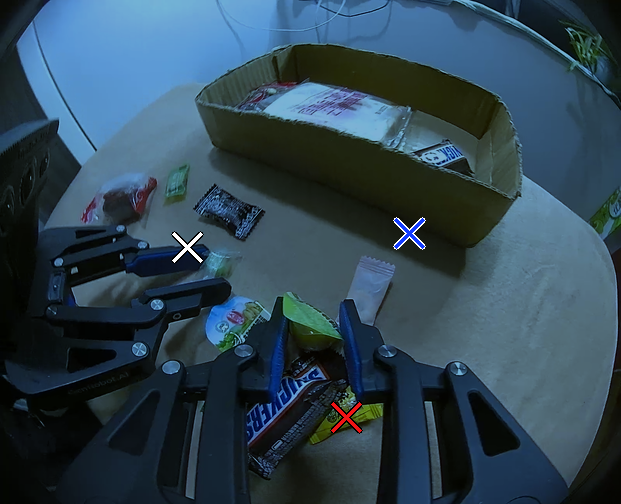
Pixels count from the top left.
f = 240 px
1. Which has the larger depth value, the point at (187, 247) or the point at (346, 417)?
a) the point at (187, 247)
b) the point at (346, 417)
a)
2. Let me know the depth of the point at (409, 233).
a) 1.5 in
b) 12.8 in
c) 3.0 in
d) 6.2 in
d)
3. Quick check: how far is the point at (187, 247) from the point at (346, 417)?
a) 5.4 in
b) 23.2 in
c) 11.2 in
a)
